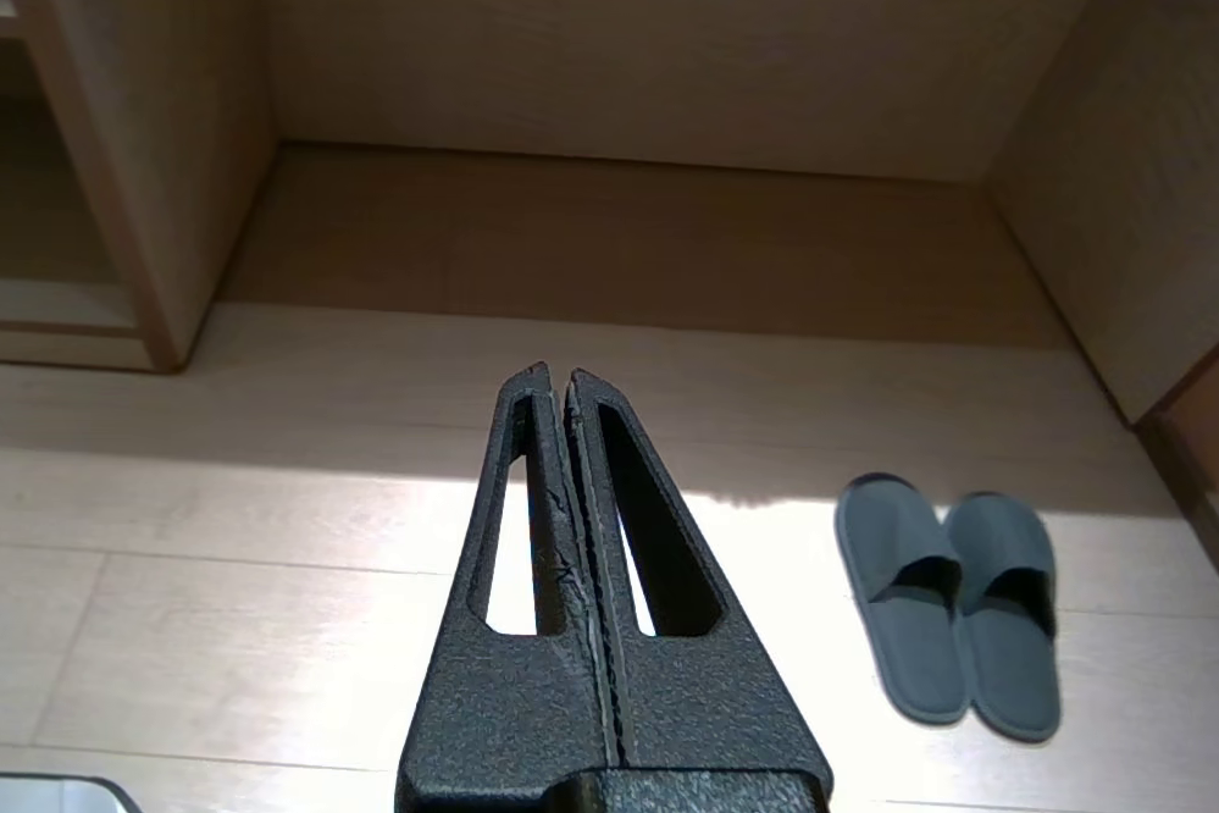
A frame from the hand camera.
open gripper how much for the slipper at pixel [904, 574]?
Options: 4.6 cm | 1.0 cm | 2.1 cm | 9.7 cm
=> 9.7 cm
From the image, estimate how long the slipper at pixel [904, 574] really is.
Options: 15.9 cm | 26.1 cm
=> 26.1 cm
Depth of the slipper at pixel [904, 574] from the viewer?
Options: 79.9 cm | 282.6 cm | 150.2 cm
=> 79.9 cm
